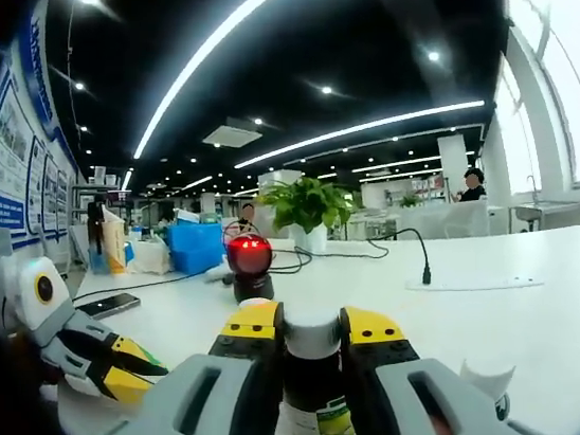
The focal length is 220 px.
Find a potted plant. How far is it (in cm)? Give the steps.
Position in the image: (307, 204)
Edges: (275, 184), (330, 225)
Size in the image = sqrt((330 - 275)^2 + (225 - 184)^2) = 69 px
True size: about 26.9 cm
Distance = focal length * true size / size in the image = 220 * 26.9 / 69 = 85.8 cm
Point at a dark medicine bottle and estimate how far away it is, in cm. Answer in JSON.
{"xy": [316, 337], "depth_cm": 9.0}
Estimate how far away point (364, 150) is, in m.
5.099
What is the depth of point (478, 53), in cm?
203.8
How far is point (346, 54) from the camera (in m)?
2.408
